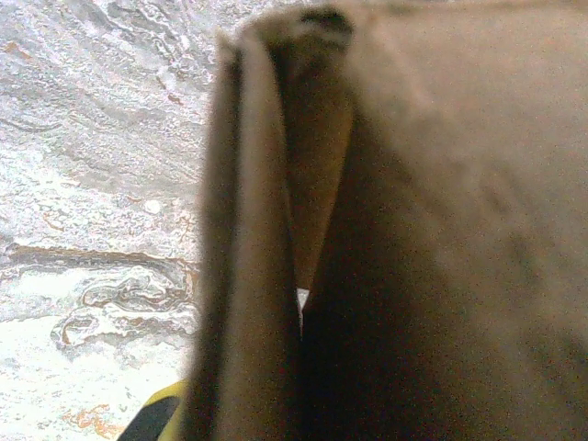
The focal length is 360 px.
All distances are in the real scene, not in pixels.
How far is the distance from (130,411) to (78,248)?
0.125 m

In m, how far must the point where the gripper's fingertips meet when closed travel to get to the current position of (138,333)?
0.213

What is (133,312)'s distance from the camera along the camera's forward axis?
0.857 feet

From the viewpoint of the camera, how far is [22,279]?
0.230m

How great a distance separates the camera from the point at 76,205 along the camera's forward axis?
243 millimetres

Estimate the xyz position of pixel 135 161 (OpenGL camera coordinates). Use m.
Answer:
(-0.118, 0.043, -0.259)

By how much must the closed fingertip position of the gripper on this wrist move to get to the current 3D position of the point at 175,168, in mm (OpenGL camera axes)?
(-94, 75, -179)

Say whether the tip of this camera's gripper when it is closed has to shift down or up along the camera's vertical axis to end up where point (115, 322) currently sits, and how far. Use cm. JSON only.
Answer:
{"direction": "down", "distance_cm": 3.8}

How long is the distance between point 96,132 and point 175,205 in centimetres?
7.2

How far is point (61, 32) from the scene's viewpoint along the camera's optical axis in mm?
237

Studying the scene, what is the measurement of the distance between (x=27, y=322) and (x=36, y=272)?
0.033 m

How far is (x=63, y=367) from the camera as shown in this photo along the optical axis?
0.794ft

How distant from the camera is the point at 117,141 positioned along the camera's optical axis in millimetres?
253

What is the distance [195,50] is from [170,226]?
137 millimetres

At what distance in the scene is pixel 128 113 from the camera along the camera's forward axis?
0.840 feet

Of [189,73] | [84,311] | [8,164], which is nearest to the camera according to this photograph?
[8,164]

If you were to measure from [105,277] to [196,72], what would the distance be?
0.166 m

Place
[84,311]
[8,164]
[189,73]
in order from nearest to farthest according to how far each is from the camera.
1. [8,164]
2. [84,311]
3. [189,73]

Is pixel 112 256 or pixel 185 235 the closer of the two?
pixel 112 256

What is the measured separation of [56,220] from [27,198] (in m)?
0.021

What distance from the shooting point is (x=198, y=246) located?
0.919ft

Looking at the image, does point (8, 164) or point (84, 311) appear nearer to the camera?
point (8, 164)

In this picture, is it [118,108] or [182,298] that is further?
[182,298]

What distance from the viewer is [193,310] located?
0.280m

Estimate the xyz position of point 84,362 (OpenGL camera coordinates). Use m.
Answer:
(-0.149, -0.098, -0.247)

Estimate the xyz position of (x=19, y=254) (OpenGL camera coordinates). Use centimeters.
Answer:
(-18.0, -2.1, -23.0)
